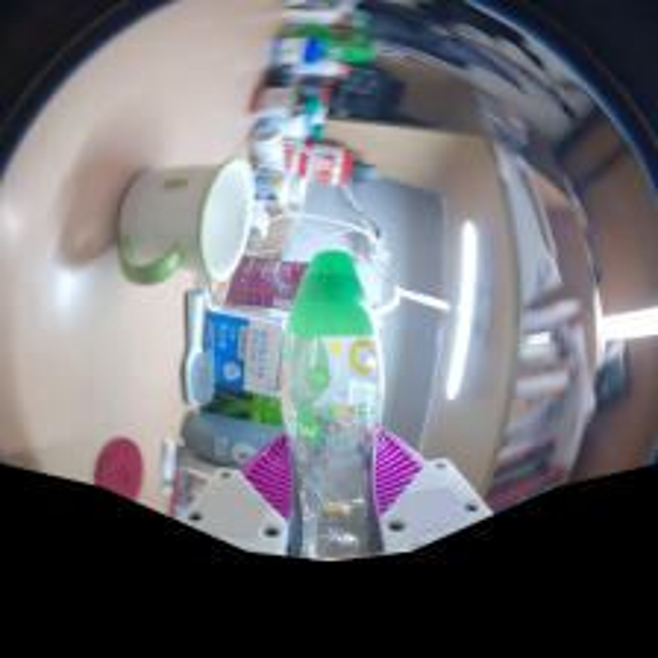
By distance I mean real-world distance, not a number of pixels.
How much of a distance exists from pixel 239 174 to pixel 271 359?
27.1cm

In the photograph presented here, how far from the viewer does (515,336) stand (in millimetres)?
292

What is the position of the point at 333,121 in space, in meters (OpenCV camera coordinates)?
(0.009, -0.444, 0.420)

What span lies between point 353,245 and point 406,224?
182 millimetres

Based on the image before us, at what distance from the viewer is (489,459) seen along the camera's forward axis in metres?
0.276

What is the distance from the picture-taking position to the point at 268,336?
372 millimetres

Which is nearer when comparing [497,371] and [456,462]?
[497,371]

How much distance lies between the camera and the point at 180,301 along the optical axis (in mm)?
284

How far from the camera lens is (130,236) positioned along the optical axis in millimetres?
135

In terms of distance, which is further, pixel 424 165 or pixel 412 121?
pixel 412 121

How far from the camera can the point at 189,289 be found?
11.88 inches

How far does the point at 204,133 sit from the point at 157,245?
18.6 cm

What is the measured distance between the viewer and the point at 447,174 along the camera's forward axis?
49.9 cm

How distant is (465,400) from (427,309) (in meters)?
0.340

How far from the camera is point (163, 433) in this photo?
0.259 meters

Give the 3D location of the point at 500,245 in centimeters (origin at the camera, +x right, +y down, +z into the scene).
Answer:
(27.9, -13.4, 33.3)

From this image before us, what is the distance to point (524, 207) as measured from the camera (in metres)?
0.260

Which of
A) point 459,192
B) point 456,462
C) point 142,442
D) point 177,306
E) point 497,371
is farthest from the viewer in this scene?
point 459,192

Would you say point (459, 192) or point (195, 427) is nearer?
point (195, 427)

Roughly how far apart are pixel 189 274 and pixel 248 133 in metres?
0.263

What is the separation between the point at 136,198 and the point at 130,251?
42mm

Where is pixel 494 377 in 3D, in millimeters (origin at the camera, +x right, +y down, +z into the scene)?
(244, 73, 317)

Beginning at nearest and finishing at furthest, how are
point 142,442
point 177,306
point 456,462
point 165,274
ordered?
1. point 165,274
2. point 142,442
3. point 177,306
4. point 456,462
